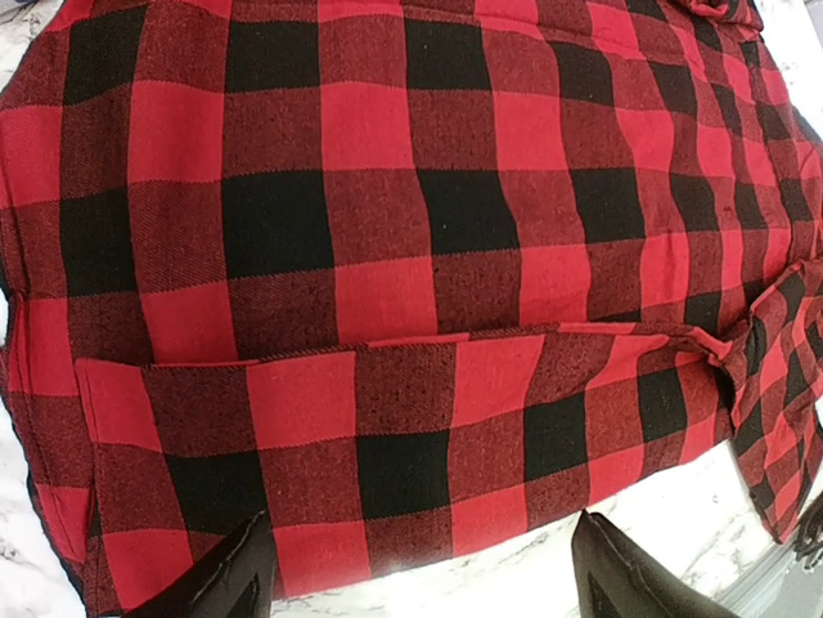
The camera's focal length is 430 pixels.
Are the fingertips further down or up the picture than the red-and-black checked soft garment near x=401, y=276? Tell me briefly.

In the picture, the fingertips appear further down.

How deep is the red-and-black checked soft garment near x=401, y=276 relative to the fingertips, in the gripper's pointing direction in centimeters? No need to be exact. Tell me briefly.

10 centimetres forward.

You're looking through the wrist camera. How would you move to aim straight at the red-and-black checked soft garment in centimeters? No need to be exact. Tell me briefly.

1 centimetre left and 3 centimetres up, then it's aligned.

